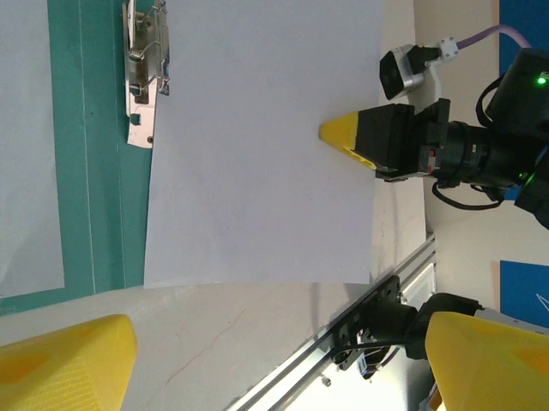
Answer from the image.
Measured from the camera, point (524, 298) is 669 mm away.
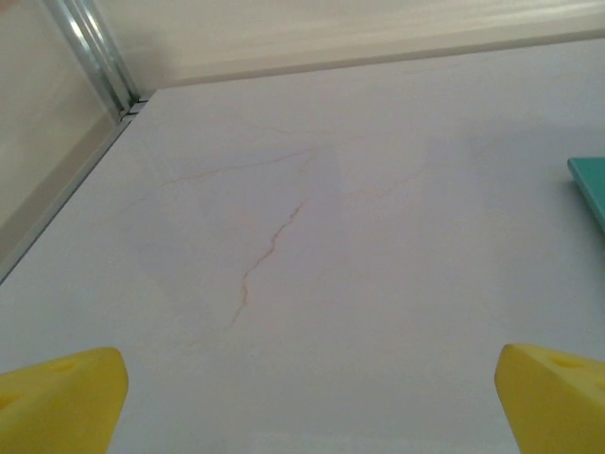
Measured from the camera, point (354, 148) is 303 mm away.
